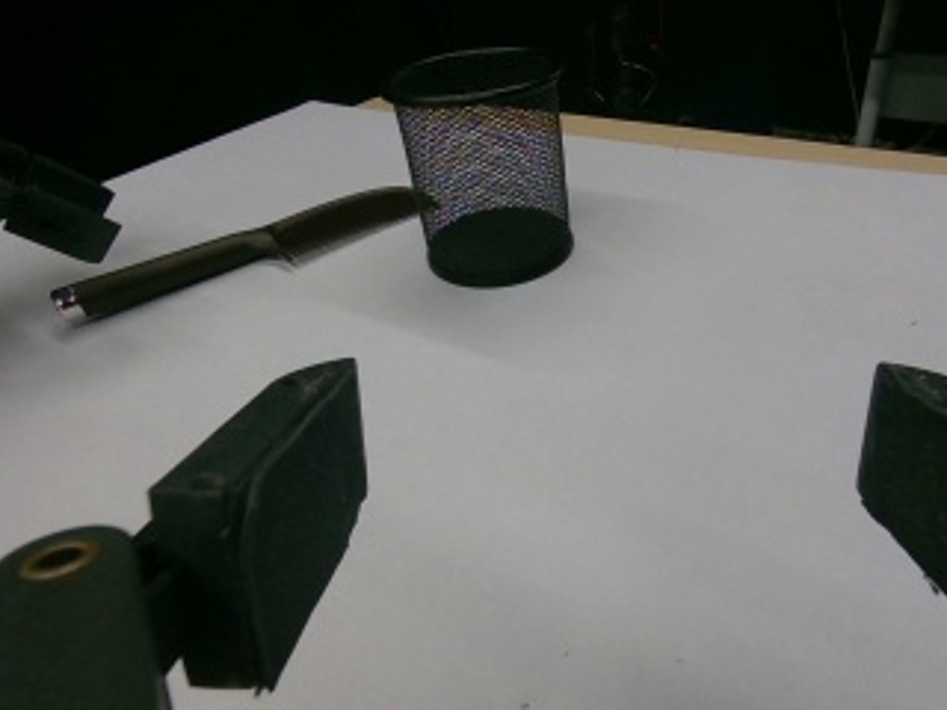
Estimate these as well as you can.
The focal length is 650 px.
Give me the width of the cup at (474, 99), please. Tell me briefly. Roughly 74 mm.
Determine the length of the cup at (474, 99). Answer in a sentence. I make the cup at (474, 99) about 125 mm.
What distance is the cup at (474, 99) from the camera at? Answer in a sentence. That's 276 mm.
